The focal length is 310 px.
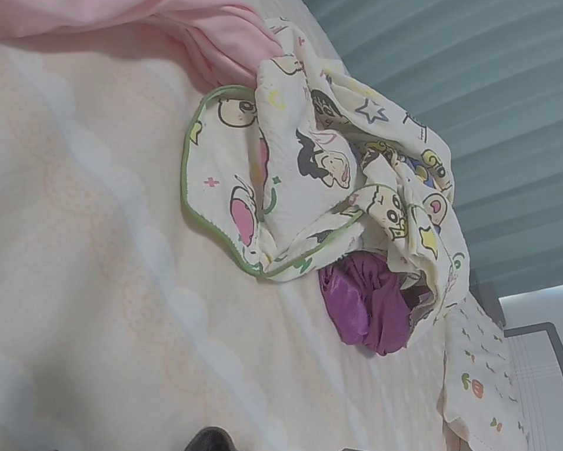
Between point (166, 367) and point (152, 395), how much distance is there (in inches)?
0.51

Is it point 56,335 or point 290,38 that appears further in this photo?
point 290,38

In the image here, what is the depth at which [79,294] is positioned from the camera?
0.281 ft

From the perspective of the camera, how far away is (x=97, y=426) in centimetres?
7.3

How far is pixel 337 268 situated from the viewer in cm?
24.9

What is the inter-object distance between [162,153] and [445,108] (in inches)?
58.26

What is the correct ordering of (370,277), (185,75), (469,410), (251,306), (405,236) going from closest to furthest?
(251,306) → (185,75) → (405,236) → (370,277) → (469,410)

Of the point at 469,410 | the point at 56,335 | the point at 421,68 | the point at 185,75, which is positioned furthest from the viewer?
the point at 421,68

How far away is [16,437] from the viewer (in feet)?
0.163

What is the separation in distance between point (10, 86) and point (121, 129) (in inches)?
2.05

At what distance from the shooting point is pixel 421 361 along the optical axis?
524 millimetres

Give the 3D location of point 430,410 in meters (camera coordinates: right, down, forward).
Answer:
(0.317, 0.335, 0.525)

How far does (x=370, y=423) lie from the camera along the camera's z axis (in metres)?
0.256

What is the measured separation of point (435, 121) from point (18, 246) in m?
1.556

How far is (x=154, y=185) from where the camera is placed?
0.133m

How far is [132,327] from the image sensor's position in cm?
9.9

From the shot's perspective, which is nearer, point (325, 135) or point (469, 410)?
point (325, 135)

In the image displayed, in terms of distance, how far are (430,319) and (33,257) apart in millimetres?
304

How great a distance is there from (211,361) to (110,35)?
184 millimetres

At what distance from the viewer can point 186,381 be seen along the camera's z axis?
4.34 inches

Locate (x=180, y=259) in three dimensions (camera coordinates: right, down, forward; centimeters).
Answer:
(-4.4, 1.4, 13.1)

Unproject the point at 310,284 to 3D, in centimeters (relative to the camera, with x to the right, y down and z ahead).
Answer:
(2.2, 4.3, 23.0)

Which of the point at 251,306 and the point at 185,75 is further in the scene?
the point at 185,75
